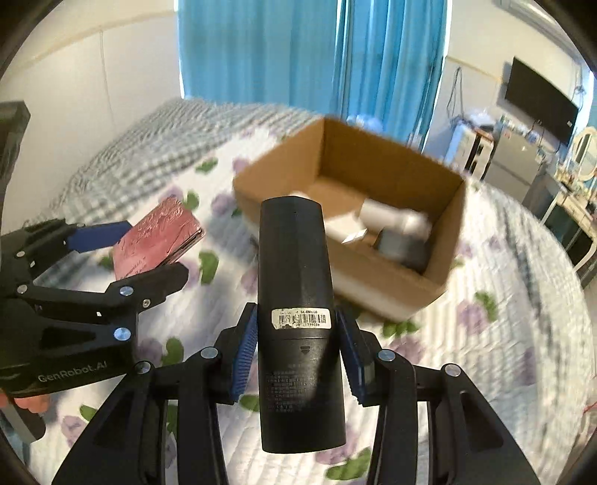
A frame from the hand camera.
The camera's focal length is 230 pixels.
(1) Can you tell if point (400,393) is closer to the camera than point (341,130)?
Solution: yes
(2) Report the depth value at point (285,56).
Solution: Approximately 1067 millimetres.
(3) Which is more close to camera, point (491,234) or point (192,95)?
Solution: Point (491,234) is closer.
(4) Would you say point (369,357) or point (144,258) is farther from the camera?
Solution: Point (144,258) lies farther out.
